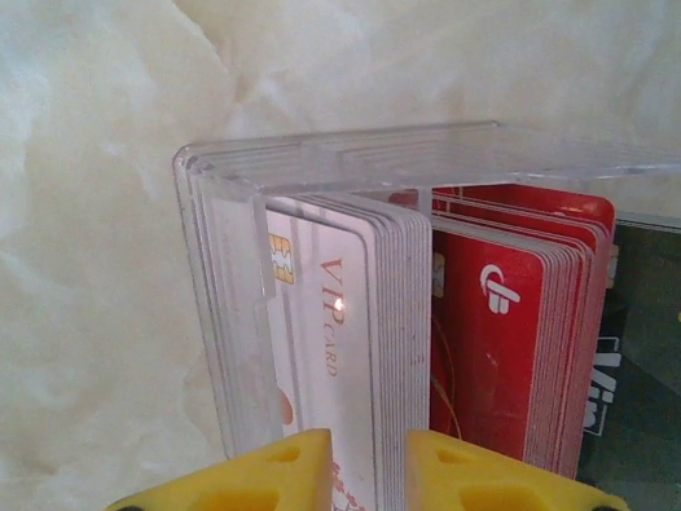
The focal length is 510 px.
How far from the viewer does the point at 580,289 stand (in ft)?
0.322

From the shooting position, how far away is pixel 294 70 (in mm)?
136

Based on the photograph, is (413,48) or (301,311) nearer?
(301,311)

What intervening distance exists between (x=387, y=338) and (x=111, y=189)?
0.083 m

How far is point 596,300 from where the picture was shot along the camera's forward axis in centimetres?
10.2

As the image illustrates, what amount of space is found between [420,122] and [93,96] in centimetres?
8.6

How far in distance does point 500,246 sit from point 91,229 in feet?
0.346

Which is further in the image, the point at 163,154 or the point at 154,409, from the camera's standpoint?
the point at 154,409

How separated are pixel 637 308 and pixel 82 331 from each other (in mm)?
146

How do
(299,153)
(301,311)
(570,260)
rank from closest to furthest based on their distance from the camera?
(570,260) → (301,311) → (299,153)

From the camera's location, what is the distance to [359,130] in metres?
0.146

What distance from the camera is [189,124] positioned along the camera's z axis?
13.5cm

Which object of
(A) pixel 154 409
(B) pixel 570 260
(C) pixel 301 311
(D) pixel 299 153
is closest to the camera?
(B) pixel 570 260

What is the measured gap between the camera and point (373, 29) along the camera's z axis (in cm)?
13.7

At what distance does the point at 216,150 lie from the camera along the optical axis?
0.139 meters

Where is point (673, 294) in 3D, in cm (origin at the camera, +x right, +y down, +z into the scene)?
(7.2, 0.8, 10.6)

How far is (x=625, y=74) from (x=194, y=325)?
15.7cm

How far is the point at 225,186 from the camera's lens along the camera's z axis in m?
0.120

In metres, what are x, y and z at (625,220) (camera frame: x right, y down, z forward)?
(0.064, -0.008, 0.110)

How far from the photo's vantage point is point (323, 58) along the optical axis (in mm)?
137

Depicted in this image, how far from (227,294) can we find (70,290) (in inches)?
1.72

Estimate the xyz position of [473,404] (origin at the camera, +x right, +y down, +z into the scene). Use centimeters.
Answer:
(3.1, 3.5, 11.6)
